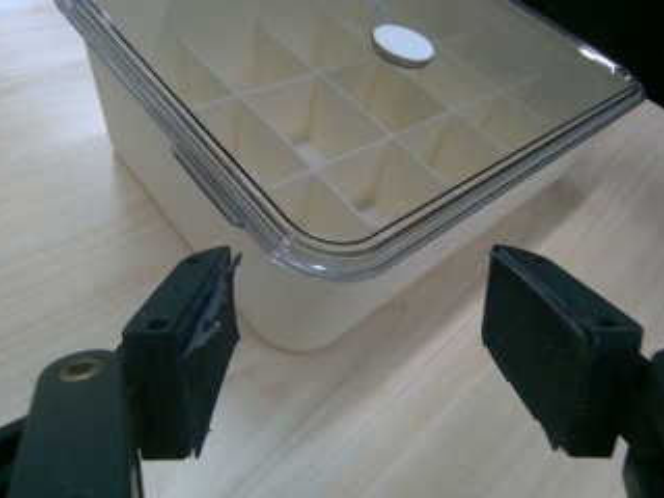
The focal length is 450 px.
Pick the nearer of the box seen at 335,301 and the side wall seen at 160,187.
Between the box seen at 335,301 and the side wall seen at 160,187, the one closer to the camera is the box.
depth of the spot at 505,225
The distance from the camera to the spot at 505,225 is 30.0cm.
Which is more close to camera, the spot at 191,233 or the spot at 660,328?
Between the spot at 191,233 and the spot at 660,328, the one that comes first in depth is the spot at 191,233.
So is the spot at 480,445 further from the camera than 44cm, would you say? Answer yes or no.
no
